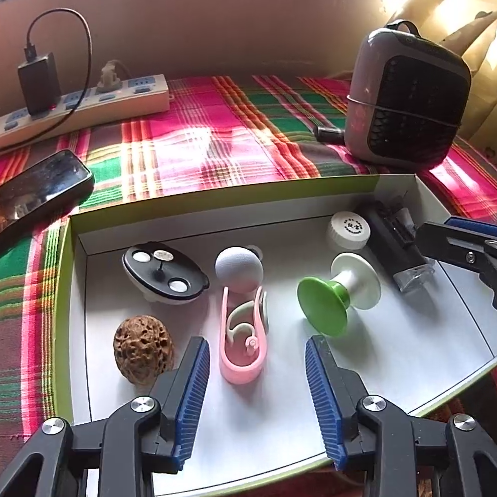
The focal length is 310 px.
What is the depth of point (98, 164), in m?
0.237
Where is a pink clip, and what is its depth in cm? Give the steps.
Location: (240, 356)
Edges: (220, 335), (266, 335)
Size in the image = 266 - 220 = 46 px
Physical size ~ 2.1 cm
Distance = focal length * physical size / size in the image = 310 * 2.1 / 46 = 14.2 cm
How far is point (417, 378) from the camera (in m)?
0.146
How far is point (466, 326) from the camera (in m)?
0.169
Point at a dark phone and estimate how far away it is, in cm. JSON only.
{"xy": [59, 182], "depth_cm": 20.4}
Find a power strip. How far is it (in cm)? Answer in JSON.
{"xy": [143, 96], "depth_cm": 28.3}
